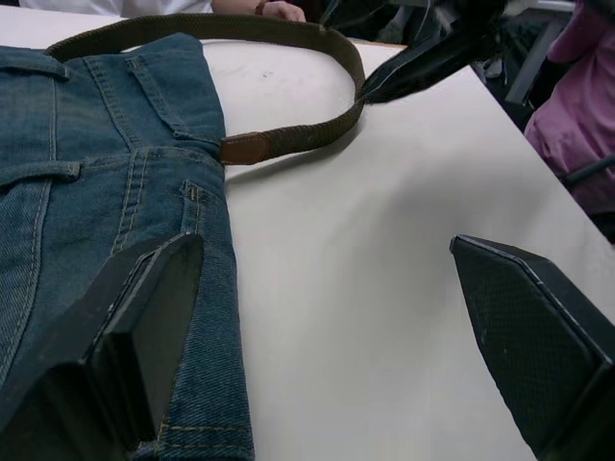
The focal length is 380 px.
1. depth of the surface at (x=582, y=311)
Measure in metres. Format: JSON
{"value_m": 0.063}
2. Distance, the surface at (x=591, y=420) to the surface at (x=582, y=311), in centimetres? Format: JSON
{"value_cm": 1.7}
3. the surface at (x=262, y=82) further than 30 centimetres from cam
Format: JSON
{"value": true}
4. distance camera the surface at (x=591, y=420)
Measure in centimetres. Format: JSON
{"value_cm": 5.8}
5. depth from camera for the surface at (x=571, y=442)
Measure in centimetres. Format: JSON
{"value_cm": 6.2}
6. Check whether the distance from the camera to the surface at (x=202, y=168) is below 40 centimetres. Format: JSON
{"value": true}
